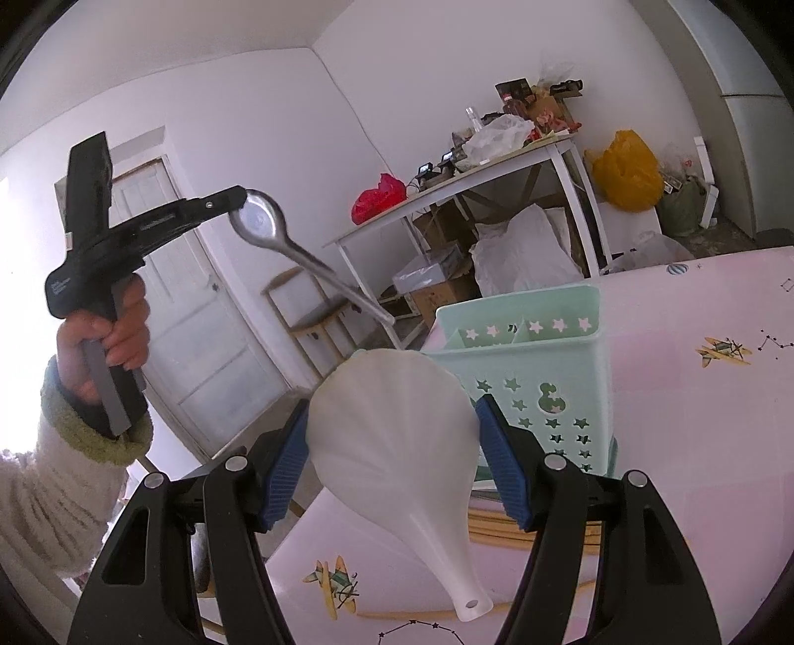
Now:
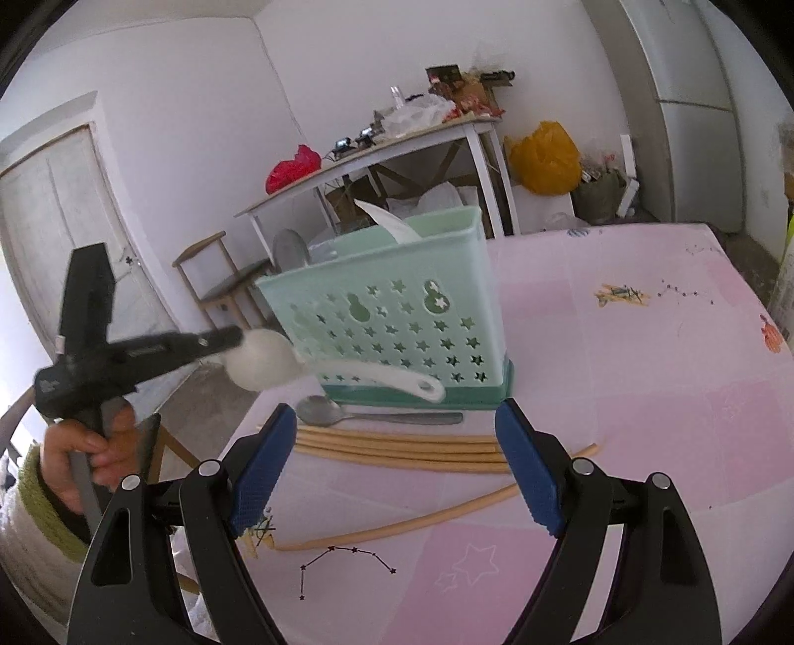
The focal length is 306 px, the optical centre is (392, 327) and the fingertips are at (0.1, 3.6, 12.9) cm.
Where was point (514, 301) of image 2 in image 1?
[619, 361]
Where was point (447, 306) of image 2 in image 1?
[563, 407]
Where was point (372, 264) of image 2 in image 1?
[486, 360]
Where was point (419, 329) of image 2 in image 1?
[529, 424]
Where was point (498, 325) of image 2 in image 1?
[610, 417]
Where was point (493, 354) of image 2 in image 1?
[602, 449]
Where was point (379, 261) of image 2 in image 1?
[494, 359]
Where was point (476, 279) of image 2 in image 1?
[596, 383]
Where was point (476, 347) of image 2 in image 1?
[586, 443]
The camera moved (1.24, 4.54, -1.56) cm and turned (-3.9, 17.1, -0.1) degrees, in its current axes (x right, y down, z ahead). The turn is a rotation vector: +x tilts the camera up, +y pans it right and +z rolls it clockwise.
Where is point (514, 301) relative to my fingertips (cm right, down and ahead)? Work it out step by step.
Same point in image 1: (619, 361)
Lens distortion: too large to triangulate
Estimated depth ≈ 32.8 cm
Right of the camera ≈ 13.9 cm
Down from the camera ≈ -3.0 cm
From the fingertips = (right, down, depth) - fingertips = (13.9, -3.0, 32.8) - (0.1, 3.6, 12.9) = (13.8, -6.6, 19.9) cm
Between the fingers? no
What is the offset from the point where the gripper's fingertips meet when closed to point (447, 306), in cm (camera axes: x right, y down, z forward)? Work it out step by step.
Same point in image 1: (563, 407)
Lens distortion: too large to triangulate
Estimated depth ≈ 18.2 cm
Right of the camera = (x - centre x) × depth / focal length = (447 - 392) × 18.2 / 306 = 3.3 cm
Down from the camera = (y - centre y) × depth / focal length = (306 - 327) × 18.2 / 306 = -1.2 cm
From the fingertips = (right, down, depth) - fingertips = (3.3, -1.2, 18.2) - (0.1, 3.6, 12.9) = (3.2, -4.8, 5.3) cm
Between the fingers? no
